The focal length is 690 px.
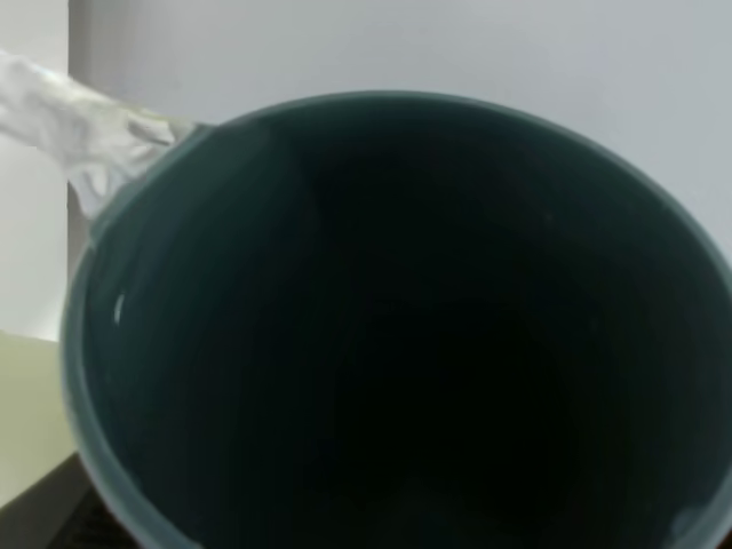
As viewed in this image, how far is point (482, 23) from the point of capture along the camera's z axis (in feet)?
1.071

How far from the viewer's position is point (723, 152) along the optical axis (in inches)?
13.06

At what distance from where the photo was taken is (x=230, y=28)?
1.073ft

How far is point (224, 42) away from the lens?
329 mm

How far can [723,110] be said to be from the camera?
0.324 metres

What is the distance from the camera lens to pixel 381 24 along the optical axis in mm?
329
